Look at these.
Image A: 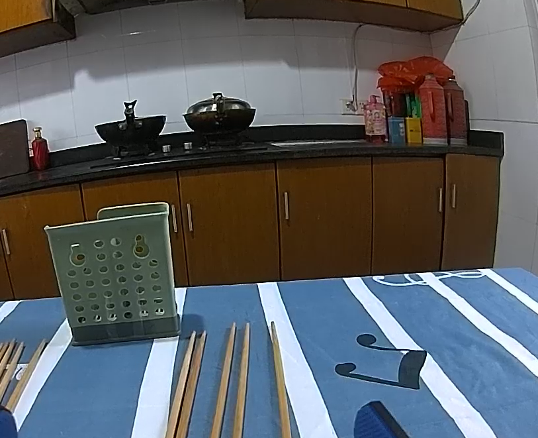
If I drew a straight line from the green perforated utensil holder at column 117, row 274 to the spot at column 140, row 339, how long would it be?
roughly 8.1 cm
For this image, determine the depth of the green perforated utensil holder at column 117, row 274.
roughly 40.6 cm
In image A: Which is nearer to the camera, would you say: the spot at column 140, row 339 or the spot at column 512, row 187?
the spot at column 140, row 339
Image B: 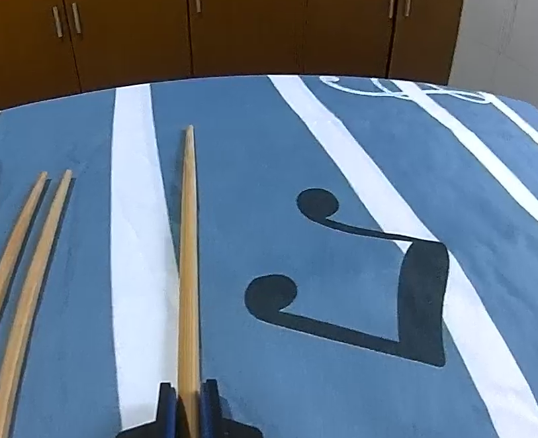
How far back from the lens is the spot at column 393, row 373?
roughly 13.6 cm
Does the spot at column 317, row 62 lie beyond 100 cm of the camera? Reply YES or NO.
YES
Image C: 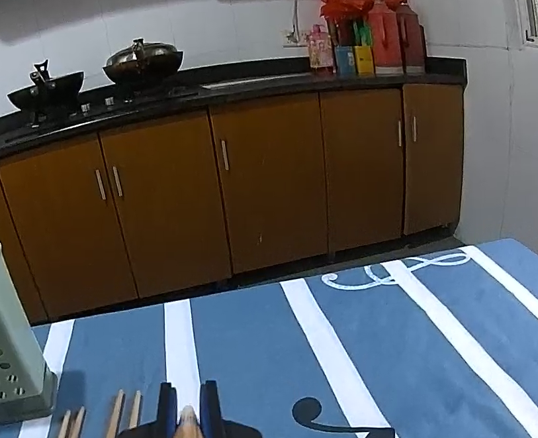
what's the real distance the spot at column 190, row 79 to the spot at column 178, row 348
roughly 167.4 cm
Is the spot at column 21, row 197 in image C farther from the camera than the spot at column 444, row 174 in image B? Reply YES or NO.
YES
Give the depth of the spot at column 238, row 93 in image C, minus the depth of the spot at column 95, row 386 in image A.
103.3 cm
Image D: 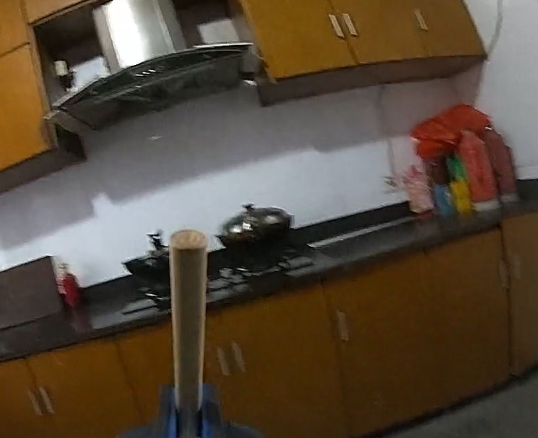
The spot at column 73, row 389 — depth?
roughly 126.8 cm
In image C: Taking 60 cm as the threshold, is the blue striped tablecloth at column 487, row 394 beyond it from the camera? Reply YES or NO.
NO
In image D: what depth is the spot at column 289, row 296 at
roughly 136.2 cm
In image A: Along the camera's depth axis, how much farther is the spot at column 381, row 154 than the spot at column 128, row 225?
roughly 127.3 cm
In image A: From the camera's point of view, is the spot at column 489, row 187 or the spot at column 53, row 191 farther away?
the spot at column 489, row 187
